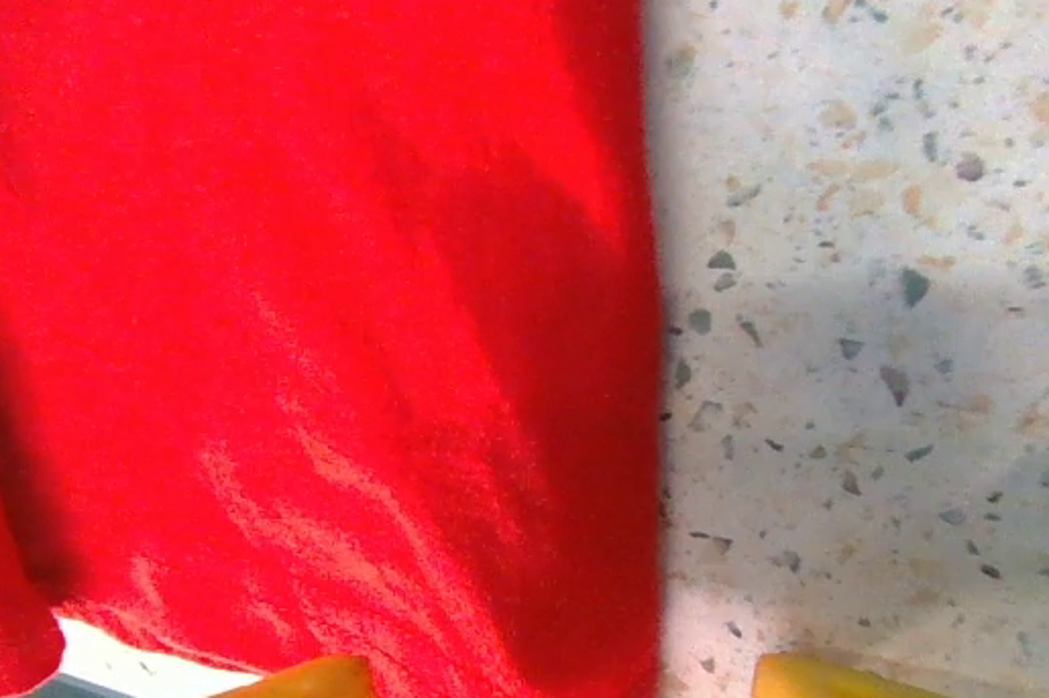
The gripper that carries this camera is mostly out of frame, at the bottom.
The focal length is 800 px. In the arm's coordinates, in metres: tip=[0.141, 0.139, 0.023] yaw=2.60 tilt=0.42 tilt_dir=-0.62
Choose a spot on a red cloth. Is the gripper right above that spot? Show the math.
Red cloth: pixel (278, 271)
Where the gripper would land: (592, 645)
Offset right in the picture ≈ -0.042 m
Offset up in the picture ≈ 0.044 m
Picture right, in the arm's axes = (cos(yaw), sin(yaw)) = (cos(2.60), sin(2.60)) = (-0.857, 0.516)
Picture up, in the arm's axes = (-sin(yaw), cos(yaw)) = (-0.516, -0.857)
Move = offset right · picture right + offset up · picture up = -0.042 · (-0.857, 0.516) + 0.044 · (-0.516, -0.857) = (0.013, -0.059) m
New position = tip + move = (0.141, 0.139) + (0.013, -0.059) = (0.154, 0.080) m
Length of the move = √(0.013² + (-0.059)²) = 0.060 m
Lined up (within 0.02 m)? 0.060 ≥ 0.02, so no
